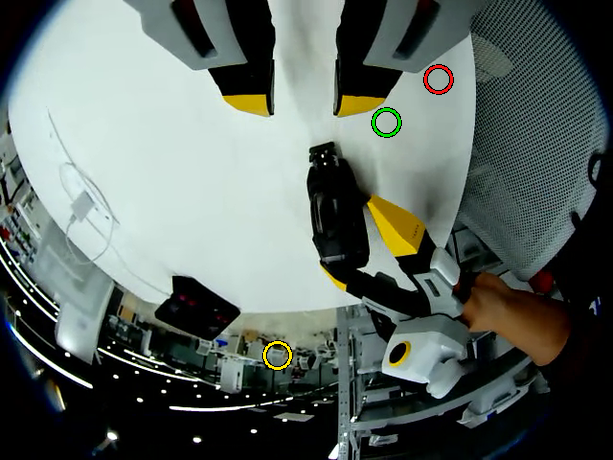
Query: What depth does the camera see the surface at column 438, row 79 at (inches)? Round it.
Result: The camera is 5 inches from the surface at column 438, row 79.
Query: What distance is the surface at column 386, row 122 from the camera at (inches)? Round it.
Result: Depth: 6 inches.
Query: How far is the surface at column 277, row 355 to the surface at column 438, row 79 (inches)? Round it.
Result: Roughly 182 inches.
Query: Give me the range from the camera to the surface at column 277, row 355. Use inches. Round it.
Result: Around 139 inches.
